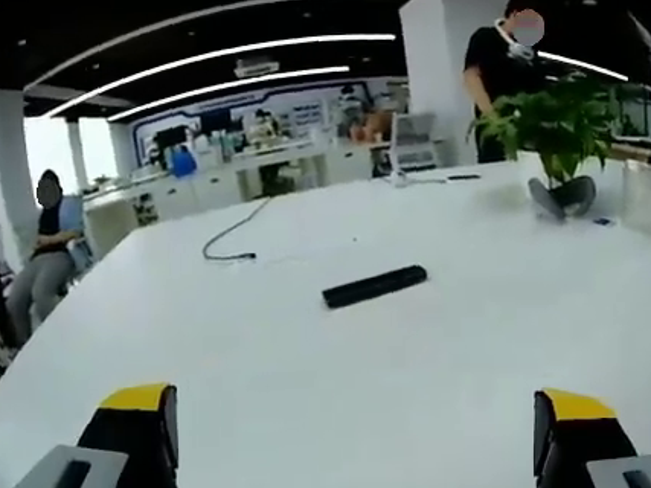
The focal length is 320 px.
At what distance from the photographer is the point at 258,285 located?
514mm

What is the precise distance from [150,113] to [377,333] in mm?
5534

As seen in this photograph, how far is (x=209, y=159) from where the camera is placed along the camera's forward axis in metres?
3.076

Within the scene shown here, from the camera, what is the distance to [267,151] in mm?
3067

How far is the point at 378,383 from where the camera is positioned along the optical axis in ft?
0.925

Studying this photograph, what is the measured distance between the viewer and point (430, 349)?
0.310 m

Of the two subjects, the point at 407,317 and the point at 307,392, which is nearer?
the point at 307,392

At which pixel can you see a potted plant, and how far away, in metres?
(558, 144), 0.554 metres

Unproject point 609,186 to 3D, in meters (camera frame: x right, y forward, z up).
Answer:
(0.865, 0.695, 0.168)

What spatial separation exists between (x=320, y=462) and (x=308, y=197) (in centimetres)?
90.0

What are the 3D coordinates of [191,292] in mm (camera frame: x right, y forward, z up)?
(-235, 527, -85)

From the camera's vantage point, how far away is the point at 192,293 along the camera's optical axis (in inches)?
20.50

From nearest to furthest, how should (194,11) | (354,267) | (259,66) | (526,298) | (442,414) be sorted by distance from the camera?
(442,414)
(526,298)
(354,267)
(194,11)
(259,66)

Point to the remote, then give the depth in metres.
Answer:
(374, 287), 0.431 metres

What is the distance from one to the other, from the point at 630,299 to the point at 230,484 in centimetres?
48.6

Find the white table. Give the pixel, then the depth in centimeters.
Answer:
(313, 449), 22.3 centimeters

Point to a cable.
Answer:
(252, 256)

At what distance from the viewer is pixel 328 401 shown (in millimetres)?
271

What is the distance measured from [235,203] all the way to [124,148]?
3310mm

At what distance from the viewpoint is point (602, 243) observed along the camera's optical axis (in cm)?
42.0
